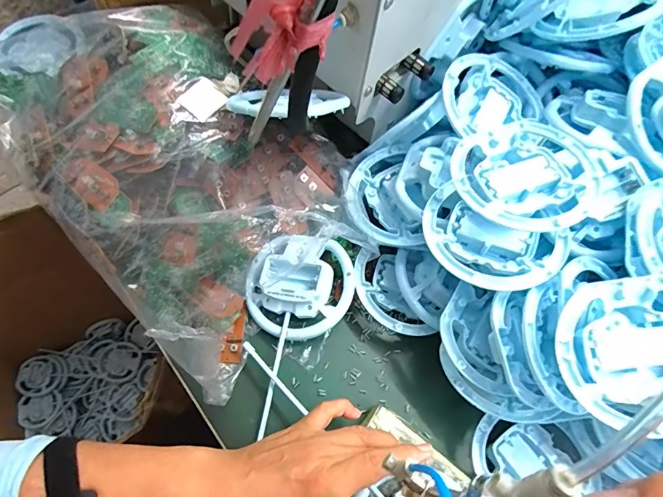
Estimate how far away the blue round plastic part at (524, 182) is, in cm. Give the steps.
Opposite edges: (450, 176), (598, 176)
True size ≈ 11.4 cm
Apparent size = 598 - 450 = 148 px
Focal length ≈ 420 px
Distance from the camera = focal length * true size / apparent size = 420 * 11.4 / 148 = 32.4 cm
